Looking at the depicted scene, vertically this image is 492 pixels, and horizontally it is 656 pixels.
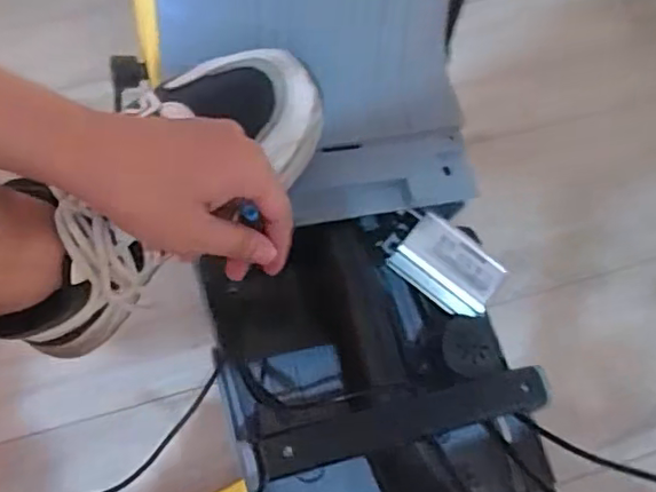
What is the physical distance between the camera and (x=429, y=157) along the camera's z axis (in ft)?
1.77

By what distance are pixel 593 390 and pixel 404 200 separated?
0.36 metres

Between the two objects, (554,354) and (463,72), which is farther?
(463,72)

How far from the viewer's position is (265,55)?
424mm

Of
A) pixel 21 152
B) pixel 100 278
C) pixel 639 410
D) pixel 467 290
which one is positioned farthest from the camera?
pixel 639 410

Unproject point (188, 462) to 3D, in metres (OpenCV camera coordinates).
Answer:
(-0.145, 0.225, 0.684)

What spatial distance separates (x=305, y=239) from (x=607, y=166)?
18.34 inches

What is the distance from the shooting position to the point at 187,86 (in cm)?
43.3

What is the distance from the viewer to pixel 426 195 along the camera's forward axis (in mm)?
530

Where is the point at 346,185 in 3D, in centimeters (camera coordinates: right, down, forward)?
(1.4, -4.5, 50.9)

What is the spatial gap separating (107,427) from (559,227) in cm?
55.1

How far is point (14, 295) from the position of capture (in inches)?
14.93

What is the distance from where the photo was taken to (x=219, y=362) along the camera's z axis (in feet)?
1.62

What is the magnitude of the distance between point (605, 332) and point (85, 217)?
59.7cm

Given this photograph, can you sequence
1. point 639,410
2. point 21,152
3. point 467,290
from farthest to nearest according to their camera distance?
point 639,410
point 467,290
point 21,152

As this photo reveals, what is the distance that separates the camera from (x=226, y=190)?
0.36 meters

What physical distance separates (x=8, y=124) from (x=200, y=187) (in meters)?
0.10

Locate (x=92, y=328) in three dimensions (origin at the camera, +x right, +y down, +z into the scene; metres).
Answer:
(-0.168, 0.059, 0.470)

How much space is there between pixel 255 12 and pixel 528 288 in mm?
434

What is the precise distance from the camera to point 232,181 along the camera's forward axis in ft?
1.19

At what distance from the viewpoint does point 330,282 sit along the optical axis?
53.7cm

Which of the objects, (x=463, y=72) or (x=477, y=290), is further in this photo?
(x=463, y=72)
